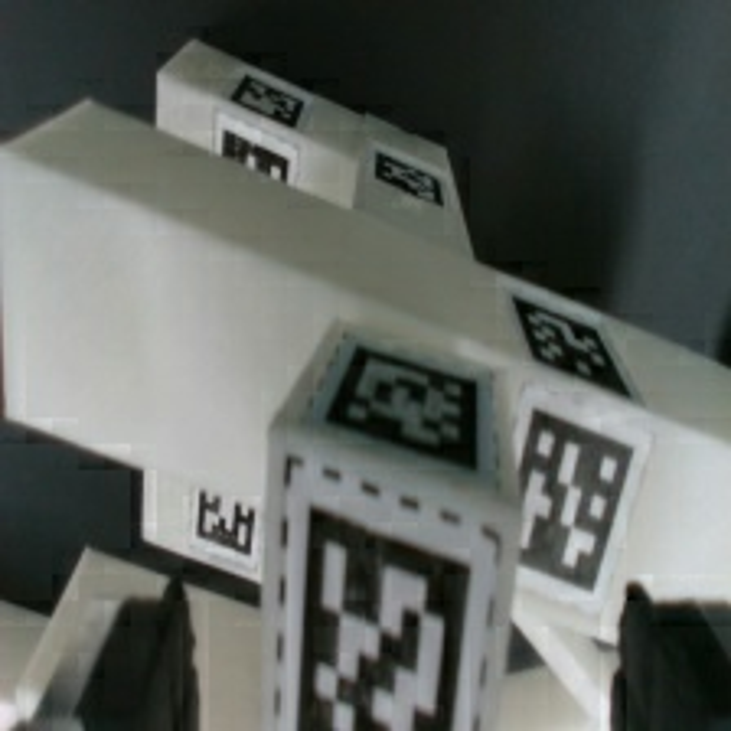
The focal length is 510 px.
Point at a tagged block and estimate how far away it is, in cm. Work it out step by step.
Location: (393, 517)
Opposite edges: (269, 530), (514, 536)
Size in the image = sqrt((514 - 269)^2 + (536 - 530)^2) = 245 px
Real size ≈ 3.1 cm
Distance = focal length * real size / size in the image = 510 * 3.1 / 245 = 6.5 cm
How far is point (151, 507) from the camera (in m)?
0.189
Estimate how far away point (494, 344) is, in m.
0.099
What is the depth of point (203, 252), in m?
0.091
